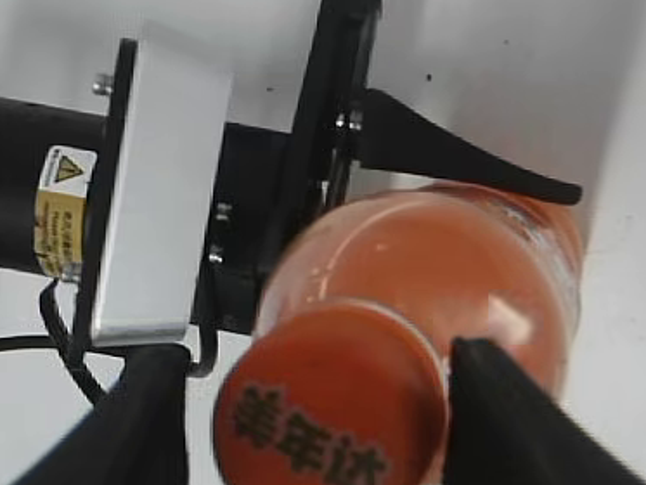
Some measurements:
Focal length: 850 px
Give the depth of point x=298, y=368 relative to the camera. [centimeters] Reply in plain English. 11.1 cm or so.
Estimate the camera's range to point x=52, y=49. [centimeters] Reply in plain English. 43.7 cm, roughly.
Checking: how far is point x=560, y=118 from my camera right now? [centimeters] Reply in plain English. 36.6 cm.
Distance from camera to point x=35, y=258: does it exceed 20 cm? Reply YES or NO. YES.
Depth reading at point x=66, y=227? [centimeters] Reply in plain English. 30.9 cm.
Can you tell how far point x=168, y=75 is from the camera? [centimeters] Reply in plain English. The camera is 22.5 cm from point x=168, y=75.
